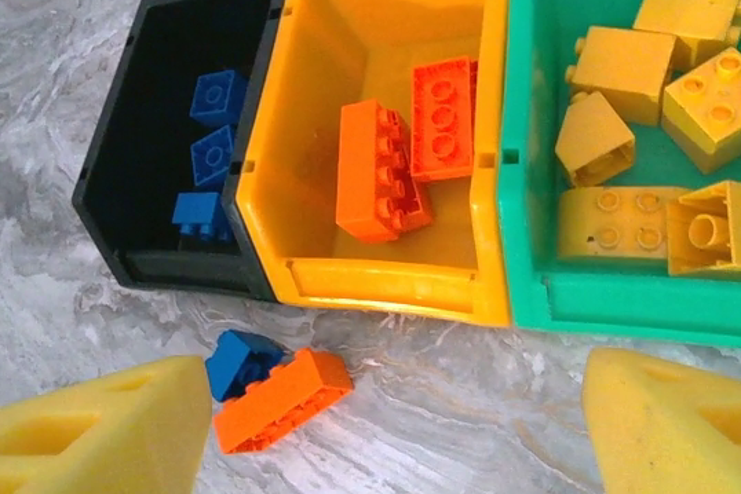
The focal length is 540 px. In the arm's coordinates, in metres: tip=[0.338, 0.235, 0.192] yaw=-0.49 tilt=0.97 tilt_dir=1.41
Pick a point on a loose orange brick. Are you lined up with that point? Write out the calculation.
Loose orange brick: at (283, 398)
Going straight down, the gripper lands at: (563, 411)
Offset right in the picture: about -0.124 m
Offset up in the picture: about 0.009 m
Picture right, in the arm's axes = (cos(yaw), sin(yaw)) = (cos(-0.49), sin(-0.49)) = (0.882, -0.471)
Picture up, in the arm's axes = (-sin(yaw), cos(yaw)) = (0.471, 0.882)
Move = offset right * picture right + offset up * picture up = -0.124 * (0.882, -0.471) + 0.009 * (0.471, 0.882) = (-0.105, 0.066) m
Goal = tip + move = (0.338, 0.235) + (-0.105, 0.066) = (0.233, 0.301) m
Length of the move = sqrt((-0.105)^2 + 0.066^2) = 0.124 m
Lined up (within 0.02 m)? 0.124 >= 0.02, so no
